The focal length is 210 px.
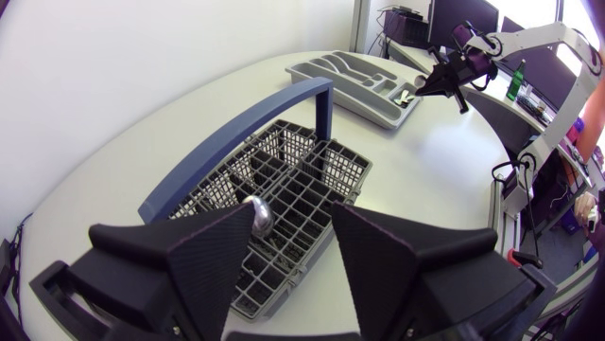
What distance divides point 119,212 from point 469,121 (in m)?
0.99

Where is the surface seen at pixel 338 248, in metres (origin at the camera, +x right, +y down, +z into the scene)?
(0.066, 0.137, 0.287)

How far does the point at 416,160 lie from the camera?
412 millimetres

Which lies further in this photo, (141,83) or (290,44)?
(290,44)

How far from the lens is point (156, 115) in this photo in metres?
0.54

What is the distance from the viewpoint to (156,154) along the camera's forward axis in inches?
16.64

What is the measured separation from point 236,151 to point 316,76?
459 millimetres

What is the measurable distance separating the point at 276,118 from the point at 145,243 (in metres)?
0.48

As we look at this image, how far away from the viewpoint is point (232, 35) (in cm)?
65.5

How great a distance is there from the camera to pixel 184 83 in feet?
2.01

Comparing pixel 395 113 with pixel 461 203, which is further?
pixel 395 113

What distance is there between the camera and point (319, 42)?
103.9 centimetres

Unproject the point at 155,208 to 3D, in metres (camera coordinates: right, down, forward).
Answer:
(-0.079, 0.031, 0.101)

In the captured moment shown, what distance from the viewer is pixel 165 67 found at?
1.750 feet

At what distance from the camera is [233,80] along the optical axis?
670 mm

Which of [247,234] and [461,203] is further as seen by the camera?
[461,203]

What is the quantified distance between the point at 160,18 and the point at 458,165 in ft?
2.88
